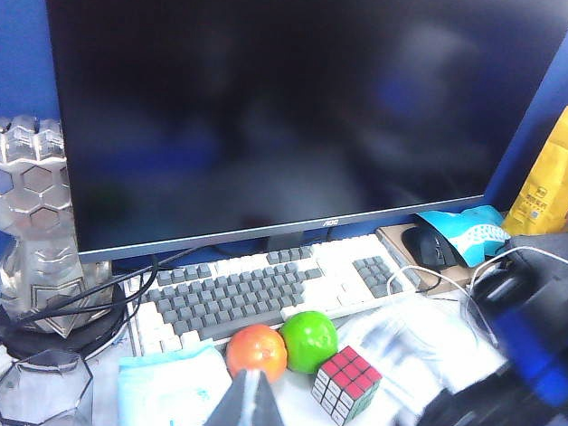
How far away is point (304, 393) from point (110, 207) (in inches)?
13.23

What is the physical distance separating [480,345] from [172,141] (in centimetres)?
55.7

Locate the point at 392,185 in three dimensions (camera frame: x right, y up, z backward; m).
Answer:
(0.151, 0.038, -0.569)

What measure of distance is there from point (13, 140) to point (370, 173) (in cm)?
39.4

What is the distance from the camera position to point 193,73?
1.166 feet

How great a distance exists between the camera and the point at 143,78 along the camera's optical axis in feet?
1.12

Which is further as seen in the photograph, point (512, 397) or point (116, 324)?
point (116, 324)

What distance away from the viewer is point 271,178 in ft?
1.52

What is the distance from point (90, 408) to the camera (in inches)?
16.73

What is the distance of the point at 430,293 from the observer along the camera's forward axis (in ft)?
2.38

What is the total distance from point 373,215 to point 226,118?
11.19 inches

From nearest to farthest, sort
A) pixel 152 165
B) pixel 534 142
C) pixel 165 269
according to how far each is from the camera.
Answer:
1. pixel 152 165
2. pixel 165 269
3. pixel 534 142

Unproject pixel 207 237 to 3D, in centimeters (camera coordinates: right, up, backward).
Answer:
(-8.8, -2.8, -47.6)

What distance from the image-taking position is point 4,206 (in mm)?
411

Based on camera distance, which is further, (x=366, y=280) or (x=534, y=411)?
(x=366, y=280)

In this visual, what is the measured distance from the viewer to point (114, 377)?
507 mm

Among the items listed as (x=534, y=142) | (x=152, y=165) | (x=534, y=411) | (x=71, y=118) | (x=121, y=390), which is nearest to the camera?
(x=534, y=411)

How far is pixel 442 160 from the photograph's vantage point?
23.06 inches

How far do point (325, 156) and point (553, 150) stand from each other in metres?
0.56

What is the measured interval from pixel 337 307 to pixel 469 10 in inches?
16.63

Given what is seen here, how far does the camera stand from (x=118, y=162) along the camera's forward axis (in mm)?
375

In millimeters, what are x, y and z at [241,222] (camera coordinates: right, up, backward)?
(-50, -12, -485)

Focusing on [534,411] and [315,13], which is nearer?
[534,411]
